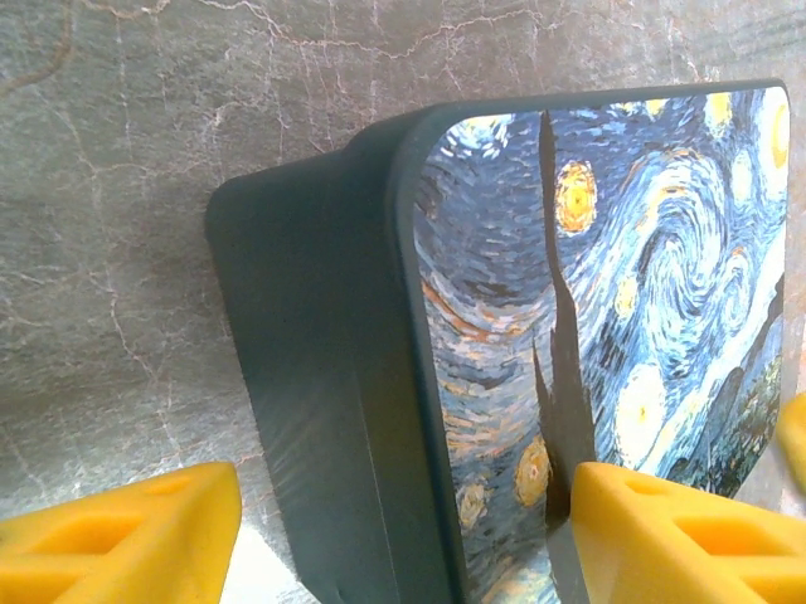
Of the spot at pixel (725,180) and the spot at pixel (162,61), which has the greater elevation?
spot at pixel (725,180)

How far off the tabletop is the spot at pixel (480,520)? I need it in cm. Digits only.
7.4

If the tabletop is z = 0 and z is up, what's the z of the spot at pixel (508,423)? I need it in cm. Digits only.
7.4

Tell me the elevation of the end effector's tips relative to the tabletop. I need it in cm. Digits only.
5.4

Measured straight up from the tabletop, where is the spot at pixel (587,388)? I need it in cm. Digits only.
7.4

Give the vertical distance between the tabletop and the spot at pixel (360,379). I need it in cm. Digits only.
5.9

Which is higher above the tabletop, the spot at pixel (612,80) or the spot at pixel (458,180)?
spot at pixel (458,180)

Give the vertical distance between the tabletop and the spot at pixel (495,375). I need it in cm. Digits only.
7.4

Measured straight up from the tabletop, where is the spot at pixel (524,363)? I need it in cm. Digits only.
7.4

